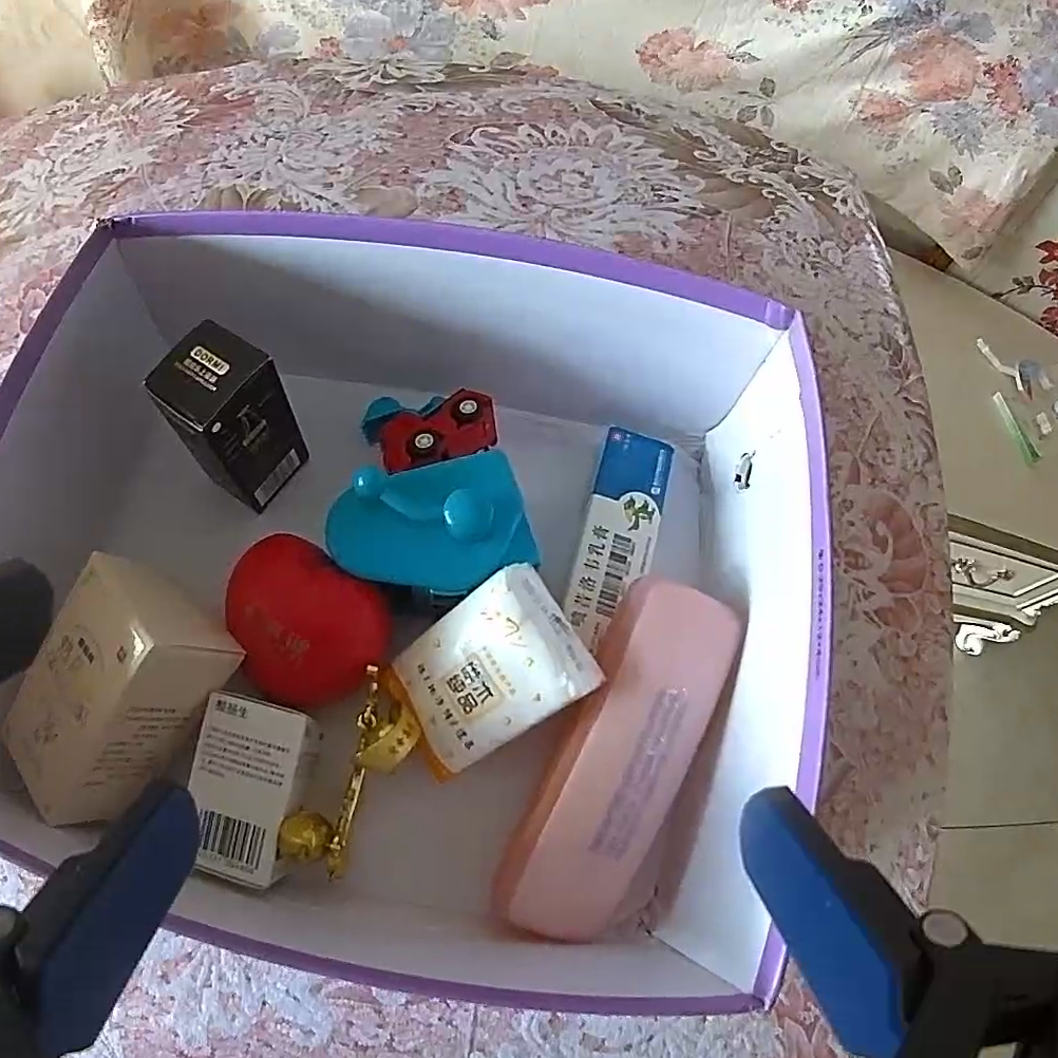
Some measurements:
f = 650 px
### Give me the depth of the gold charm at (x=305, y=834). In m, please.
Roughly 0.218 m.

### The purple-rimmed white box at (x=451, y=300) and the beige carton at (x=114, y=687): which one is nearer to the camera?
The beige carton is closer.

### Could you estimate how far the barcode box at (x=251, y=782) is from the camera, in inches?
Roughly 8.8 in.

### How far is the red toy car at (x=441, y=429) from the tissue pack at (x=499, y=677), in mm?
approx 113 mm

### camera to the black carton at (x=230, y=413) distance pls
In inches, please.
Around 8.7 in.

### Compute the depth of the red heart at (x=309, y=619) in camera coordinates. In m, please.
Its depth is about 0.234 m.

